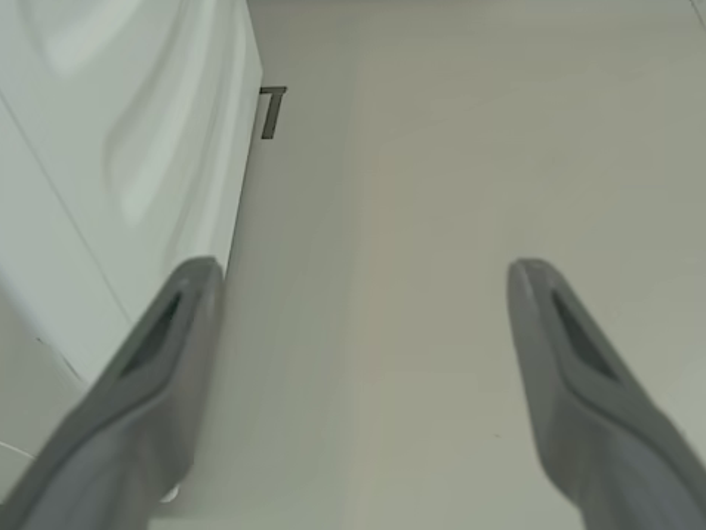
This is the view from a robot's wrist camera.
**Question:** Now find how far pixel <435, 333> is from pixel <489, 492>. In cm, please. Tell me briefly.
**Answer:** My estimate is 12.6 cm.

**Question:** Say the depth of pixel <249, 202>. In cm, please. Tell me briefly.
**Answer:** 65.4 cm from the camera.

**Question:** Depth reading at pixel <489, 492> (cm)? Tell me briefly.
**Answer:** Its depth is about 44.1 cm.

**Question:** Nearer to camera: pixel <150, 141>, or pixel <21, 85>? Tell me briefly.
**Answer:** Pixel <21, 85> is closest.

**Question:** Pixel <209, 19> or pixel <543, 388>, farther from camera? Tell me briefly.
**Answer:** Pixel <209, 19> sits farther back.

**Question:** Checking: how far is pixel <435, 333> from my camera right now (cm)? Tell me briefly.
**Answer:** I'd estimate 52.8 cm.

